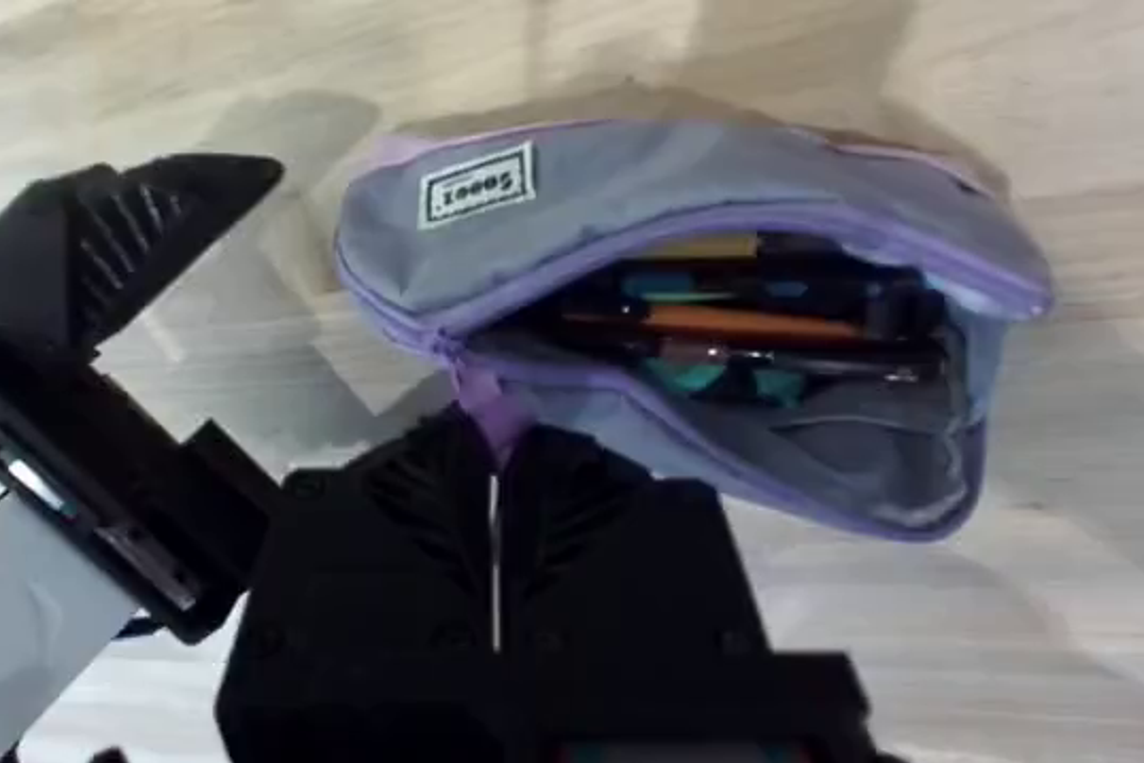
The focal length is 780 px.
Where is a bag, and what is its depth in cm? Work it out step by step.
Position in the image: (488, 219)
Edges: (356, 183), (994, 374)
Span in pixels = sqrt((994 - 356)**2 + (374 - 183)**2) = 666 px
True span ~ 20.9 cm
Depth = focal length * true span / span in pixels = 780 * 20.9 / 666 = 24.5 cm
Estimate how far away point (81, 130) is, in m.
0.344
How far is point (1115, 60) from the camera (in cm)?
22.6
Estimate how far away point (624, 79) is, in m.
0.269
